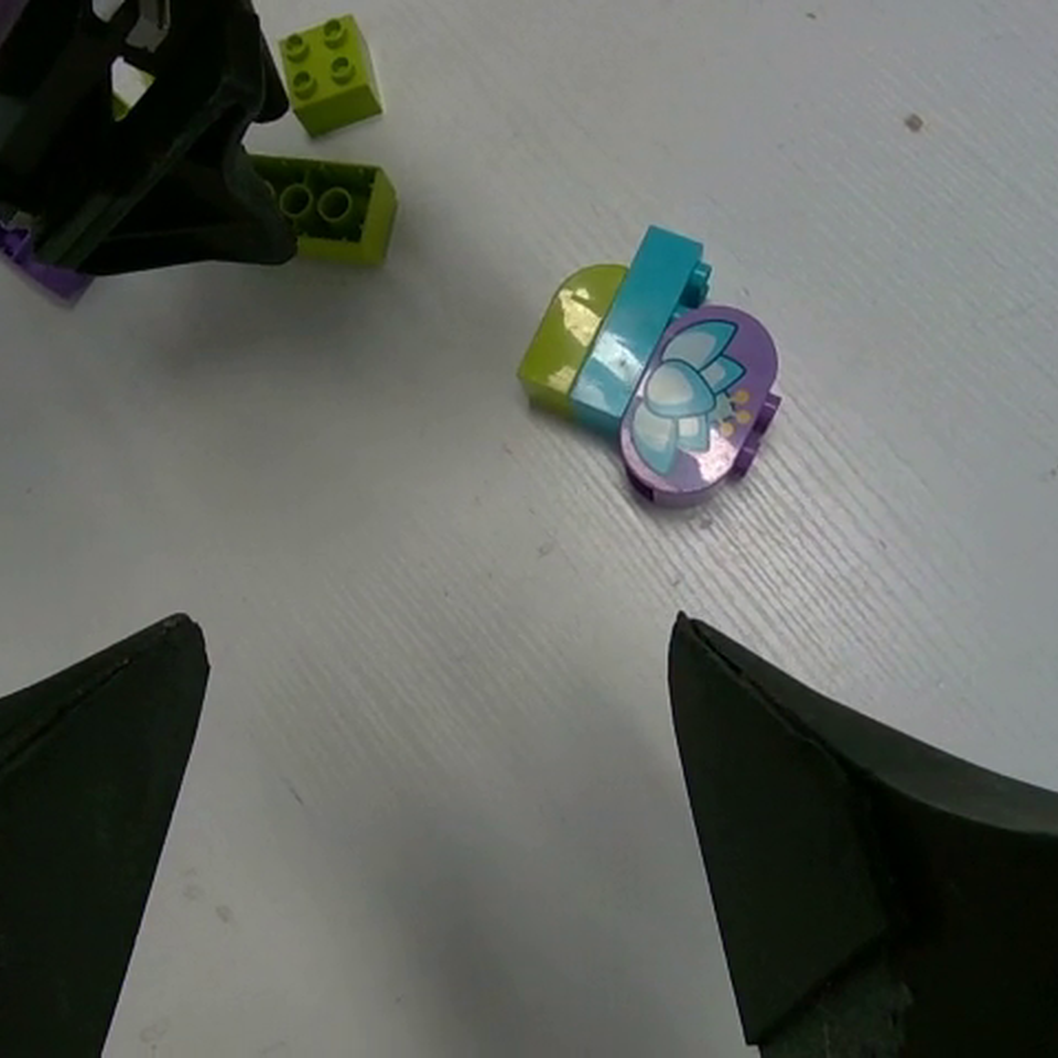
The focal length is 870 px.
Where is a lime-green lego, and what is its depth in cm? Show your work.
Location: (336, 203)
Endpoints: (316, 255), (326, 161)
Span in pixels = sqrt((326 - 316)^2 + (255 - 161)^2) = 95 px
True span ≈ 3.5 cm
Distance = focal length * true span / span in pixels = 870 * 3.5 / 95 = 32.1 cm
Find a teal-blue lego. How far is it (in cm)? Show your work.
Location: (664, 285)
Endpoints: (594, 428), (687, 241)
Span in pixels = sqrt((687 - 594)^2 + (428 - 241)^2) = 209 px
True span ≈ 6.7 cm
Distance = focal length * true span / span in pixels = 870 * 6.7 / 209 = 27.9 cm
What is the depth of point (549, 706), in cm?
30.4
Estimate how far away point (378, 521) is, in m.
0.326
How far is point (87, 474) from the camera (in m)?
0.356
